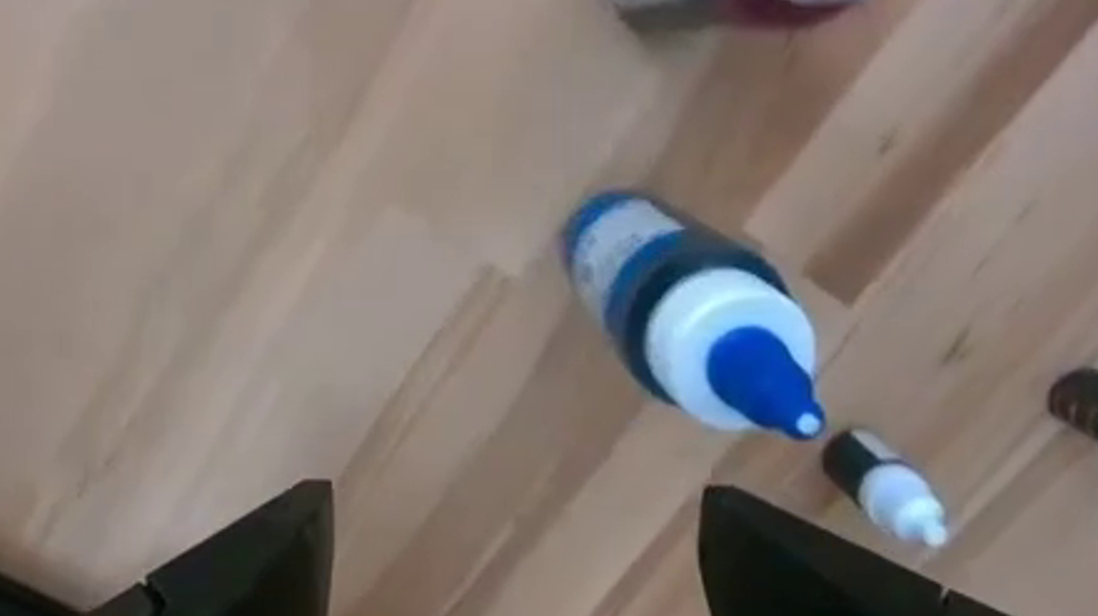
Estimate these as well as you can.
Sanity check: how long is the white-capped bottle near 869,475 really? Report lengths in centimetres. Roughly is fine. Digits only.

5

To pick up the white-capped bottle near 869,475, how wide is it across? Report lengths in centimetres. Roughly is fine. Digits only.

2

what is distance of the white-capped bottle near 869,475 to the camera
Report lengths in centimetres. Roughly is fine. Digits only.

23

